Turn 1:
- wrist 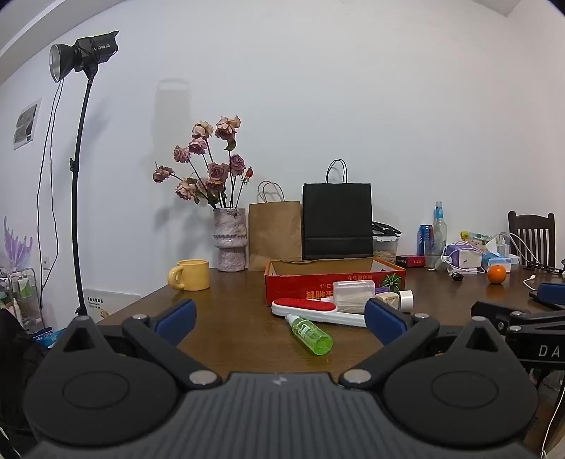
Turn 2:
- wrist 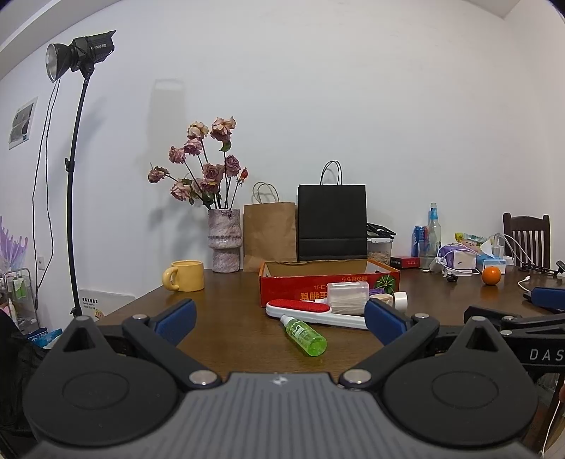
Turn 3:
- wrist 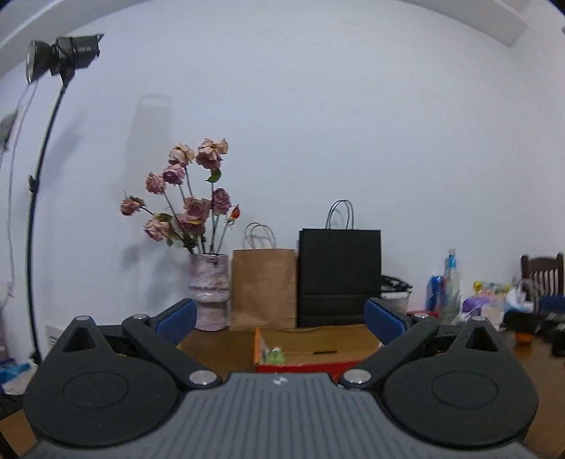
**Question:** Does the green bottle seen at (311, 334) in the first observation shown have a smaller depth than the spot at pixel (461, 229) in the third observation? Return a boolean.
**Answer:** true

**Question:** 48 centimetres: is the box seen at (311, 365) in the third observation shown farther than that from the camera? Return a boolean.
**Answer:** false

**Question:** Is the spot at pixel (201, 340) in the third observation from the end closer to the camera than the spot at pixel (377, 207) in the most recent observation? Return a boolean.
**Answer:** true

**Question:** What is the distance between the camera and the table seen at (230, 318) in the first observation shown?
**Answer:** 50 centimetres

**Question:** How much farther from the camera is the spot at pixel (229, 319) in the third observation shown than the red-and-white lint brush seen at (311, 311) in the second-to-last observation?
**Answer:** 35 centimetres

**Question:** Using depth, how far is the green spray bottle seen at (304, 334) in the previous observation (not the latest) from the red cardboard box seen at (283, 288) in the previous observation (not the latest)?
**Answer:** 20 centimetres

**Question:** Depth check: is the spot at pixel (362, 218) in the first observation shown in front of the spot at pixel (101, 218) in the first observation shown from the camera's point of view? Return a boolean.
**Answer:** true

